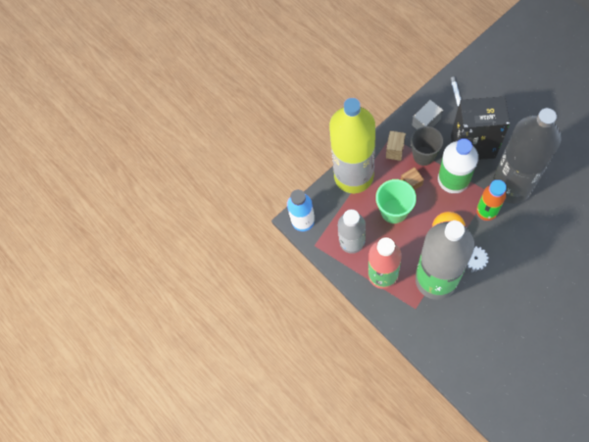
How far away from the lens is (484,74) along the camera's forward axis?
159.3 centimetres

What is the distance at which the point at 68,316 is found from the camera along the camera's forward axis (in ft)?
7.602

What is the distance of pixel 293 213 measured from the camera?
1411mm

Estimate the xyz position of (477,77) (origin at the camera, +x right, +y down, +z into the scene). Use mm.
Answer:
(428, -334, 1592)

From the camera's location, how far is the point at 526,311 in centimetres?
139.6

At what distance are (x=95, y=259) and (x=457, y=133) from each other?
1.407m

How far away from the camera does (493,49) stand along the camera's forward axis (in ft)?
5.298

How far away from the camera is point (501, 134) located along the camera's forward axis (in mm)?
1410

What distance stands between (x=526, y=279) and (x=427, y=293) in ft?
0.702

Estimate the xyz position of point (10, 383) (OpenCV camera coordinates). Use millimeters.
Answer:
(-903, 518, 2257)

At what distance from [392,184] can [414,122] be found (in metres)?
0.186

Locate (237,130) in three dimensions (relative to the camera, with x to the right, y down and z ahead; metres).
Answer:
(-0.204, -0.325, 2.499)

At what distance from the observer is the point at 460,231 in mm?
1143

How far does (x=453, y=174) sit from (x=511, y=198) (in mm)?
148

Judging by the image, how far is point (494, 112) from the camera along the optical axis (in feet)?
4.527

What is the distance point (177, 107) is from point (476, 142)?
4.598 ft

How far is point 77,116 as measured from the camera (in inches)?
101.58
